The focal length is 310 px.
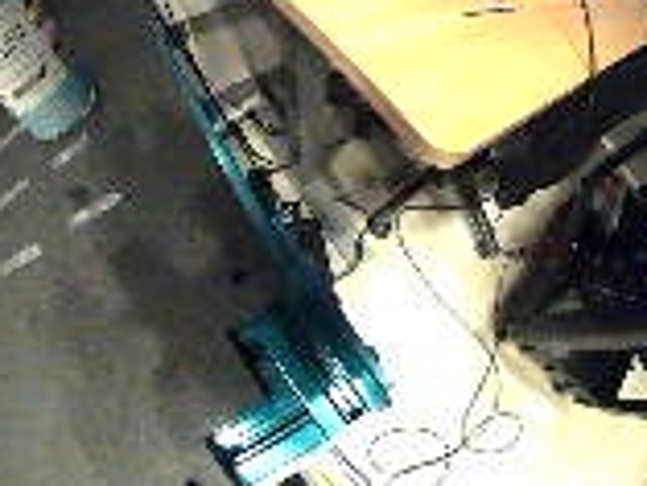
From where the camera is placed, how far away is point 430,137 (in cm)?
23.0

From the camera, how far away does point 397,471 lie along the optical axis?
2.707 feet

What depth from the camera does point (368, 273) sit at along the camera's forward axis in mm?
989

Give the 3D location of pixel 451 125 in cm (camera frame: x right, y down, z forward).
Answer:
(10.6, -9.8, 23.6)

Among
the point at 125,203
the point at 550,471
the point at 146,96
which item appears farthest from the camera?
the point at 550,471

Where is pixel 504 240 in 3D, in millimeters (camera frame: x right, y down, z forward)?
(659, -4, 1021)

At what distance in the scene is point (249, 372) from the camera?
166mm

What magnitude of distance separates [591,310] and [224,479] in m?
0.722

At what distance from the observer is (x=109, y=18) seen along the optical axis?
256 millimetres

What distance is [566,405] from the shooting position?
0.880 meters

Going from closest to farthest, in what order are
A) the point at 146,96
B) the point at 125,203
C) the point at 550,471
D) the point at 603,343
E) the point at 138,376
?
the point at 138,376, the point at 125,203, the point at 146,96, the point at 603,343, the point at 550,471

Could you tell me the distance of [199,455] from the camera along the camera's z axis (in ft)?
0.492

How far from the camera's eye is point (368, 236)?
1024 mm

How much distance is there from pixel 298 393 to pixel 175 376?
0.242ft

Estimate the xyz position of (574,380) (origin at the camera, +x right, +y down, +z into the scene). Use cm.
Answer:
(71.8, 41.1, 68.0)

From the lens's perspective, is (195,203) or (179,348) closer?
(179,348)

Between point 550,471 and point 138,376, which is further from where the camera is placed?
point 550,471

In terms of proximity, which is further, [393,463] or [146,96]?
[393,463]

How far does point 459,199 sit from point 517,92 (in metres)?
0.849

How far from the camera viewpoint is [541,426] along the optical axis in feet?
2.823

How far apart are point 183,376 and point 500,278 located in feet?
3.563

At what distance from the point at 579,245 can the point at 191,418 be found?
1106 millimetres

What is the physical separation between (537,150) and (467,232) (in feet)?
2.061
